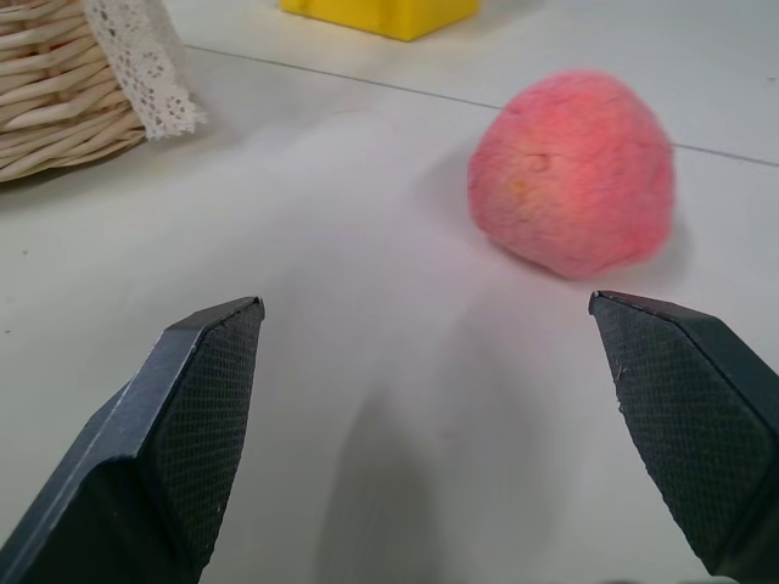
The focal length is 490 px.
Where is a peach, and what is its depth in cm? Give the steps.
Location: (573, 174)
Edges: (492, 125), (669, 226)
Span in pixels = √((669 - 492)² + (226 - 125)²) = 204 px
Real span ≈ 6.3 cm
Depth = focal length × real span / span in pixels = 490 × 6.3 / 204 = 15.1 cm
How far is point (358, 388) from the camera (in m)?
0.14
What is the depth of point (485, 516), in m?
0.11
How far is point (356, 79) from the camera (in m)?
0.30
